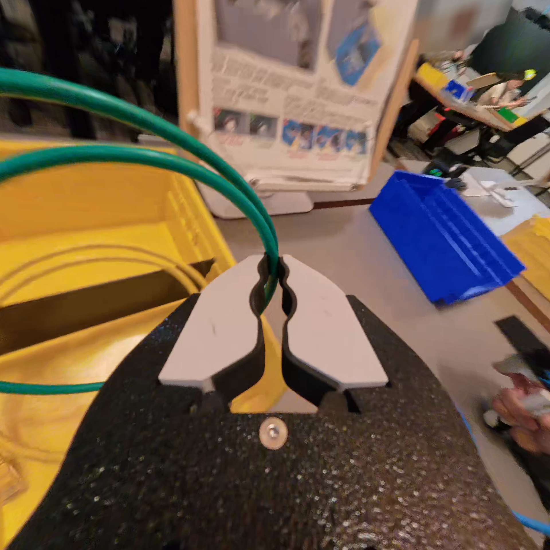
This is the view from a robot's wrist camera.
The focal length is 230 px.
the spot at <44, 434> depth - 18.6 centimetres
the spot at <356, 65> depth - 29.8 centimetres
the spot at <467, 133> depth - 330.5 centimetres
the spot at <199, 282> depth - 22.4 centimetres
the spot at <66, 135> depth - 123.5 centimetres
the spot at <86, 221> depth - 27.7 centimetres
